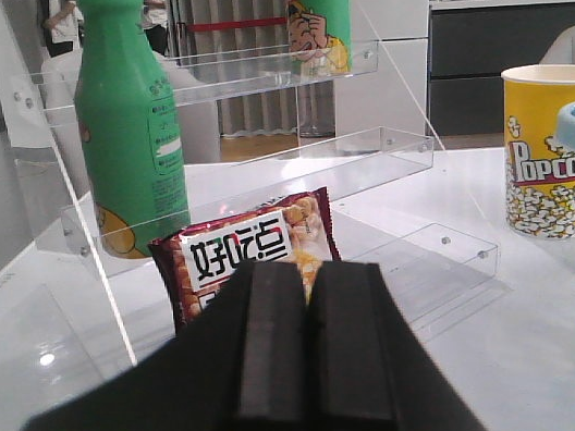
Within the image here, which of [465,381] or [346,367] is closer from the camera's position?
[346,367]

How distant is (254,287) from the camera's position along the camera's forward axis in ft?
0.337

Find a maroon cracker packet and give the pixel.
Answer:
(246, 251)

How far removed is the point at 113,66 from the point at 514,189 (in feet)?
1.473

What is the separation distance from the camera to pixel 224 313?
0.305ft

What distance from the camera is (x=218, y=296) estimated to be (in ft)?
0.327

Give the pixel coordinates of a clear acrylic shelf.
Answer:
(233,74)

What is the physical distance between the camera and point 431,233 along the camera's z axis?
2.041 feet

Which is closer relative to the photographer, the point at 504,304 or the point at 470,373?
the point at 470,373

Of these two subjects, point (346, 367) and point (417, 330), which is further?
point (417, 330)

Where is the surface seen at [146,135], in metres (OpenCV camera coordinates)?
(-0.094, -0.053, 0.358)

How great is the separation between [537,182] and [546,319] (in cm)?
17.4

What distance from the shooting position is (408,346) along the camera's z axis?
86 mm

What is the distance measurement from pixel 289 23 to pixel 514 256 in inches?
13.28

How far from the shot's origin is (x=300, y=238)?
0.398 metres

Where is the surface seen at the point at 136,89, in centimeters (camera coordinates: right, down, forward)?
(-9.8, -8.2, 34.9)

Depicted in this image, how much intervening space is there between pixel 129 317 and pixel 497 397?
32.1 centimetres

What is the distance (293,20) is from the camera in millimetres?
526

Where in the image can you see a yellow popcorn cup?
[554,147]

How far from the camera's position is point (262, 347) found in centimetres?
8.5
